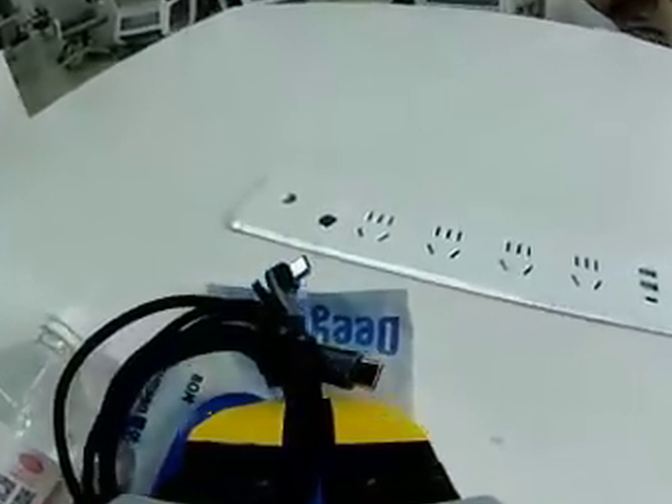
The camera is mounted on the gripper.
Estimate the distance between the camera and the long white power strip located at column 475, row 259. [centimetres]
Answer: Somewhere near 22.0cm.
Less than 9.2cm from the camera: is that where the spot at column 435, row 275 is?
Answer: no
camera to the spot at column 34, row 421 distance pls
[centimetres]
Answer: Approximately 12.5cm.
